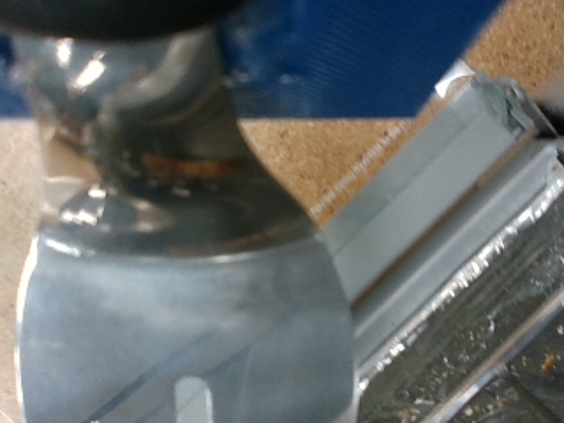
depth from camera for the spot at pixel (425, 126)
=> I'd say 16.6 cm.
At what distance from the camera does the spot at pixel (455, 230) appear?
=> 15.4 cm, roughly.
quick check: the spot at pixel (11, 164) or the spot at pixel (427, 214) closer to cam?
=> The spot at pixel (427, 214) sits closer.
What's the distance from my viewpoint to the spot at pixel (311, 147)?
=> About 22.9 cm from the camera.
Please tell me the depth of the spot at pixel (504, 90) as seen from the camera.
=> 15.9 cm from the camera.
